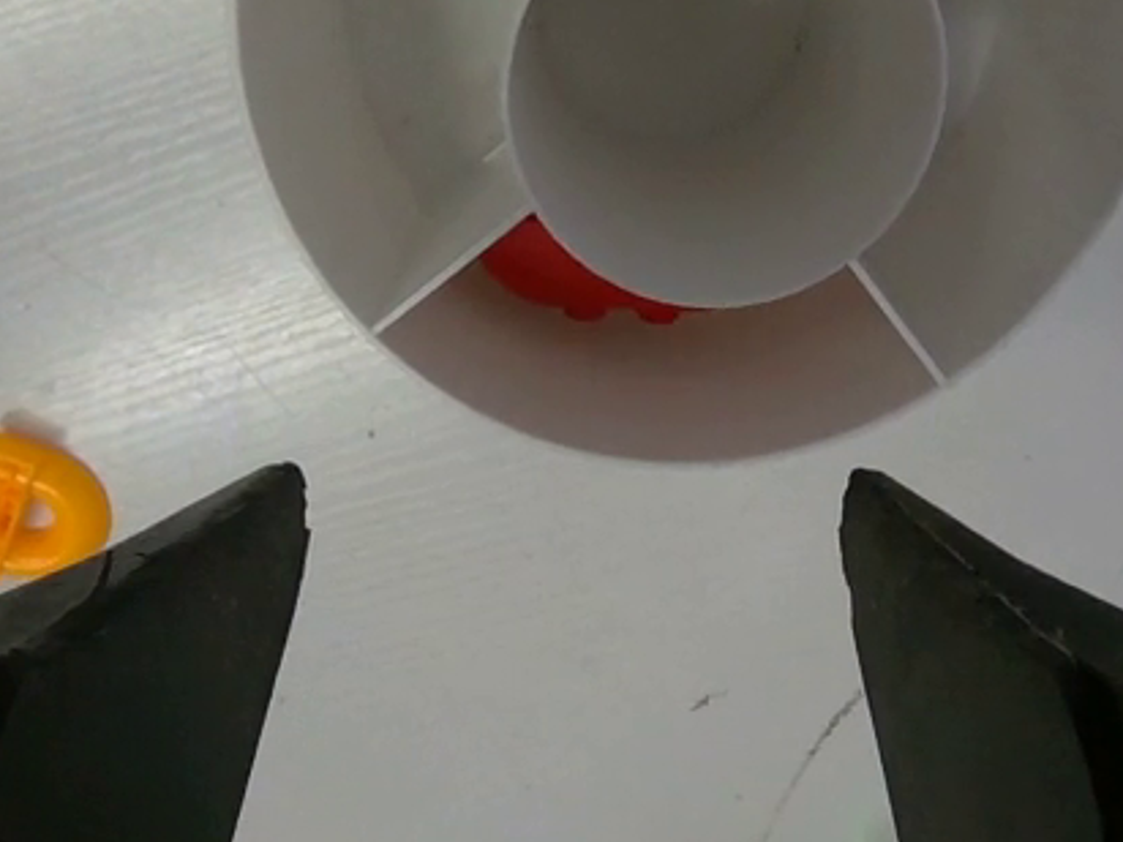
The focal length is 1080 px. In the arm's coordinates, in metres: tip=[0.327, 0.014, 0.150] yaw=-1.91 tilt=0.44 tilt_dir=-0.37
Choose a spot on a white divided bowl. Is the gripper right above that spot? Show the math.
White divided bowl: at (778, 1)
Going straight down, the gripper lands at: (580, 291)
Offset right in the picture ≈ 0.043 m
Offset up in the picture ≈ 0.052 m
Picture right, in the arm's axes = (cos(yaw), sin(yaw)) = (cos(-1.91), sin(-1.91)) = (-0.333, -0.943)
Picture up, in the arm's axes = (-sin(yaw), cos(yaw)) = (0.943, -0.333)
Move = offset right × picture right + offset up × picture up = 0.043 × (-0.333, -0.943) + 0.052 × (0.943, -0.333) = (0.035, -0.058) m
New position = tip + move = (0.327, 0.014) + (0.035, -0.058) = (0.362, -0.044) m
Distance to move = √(0.035² + (-0.058)²) = 0.068 m
Lined up (within 0.02 m)? 0.068 ≥ 0.02, so no
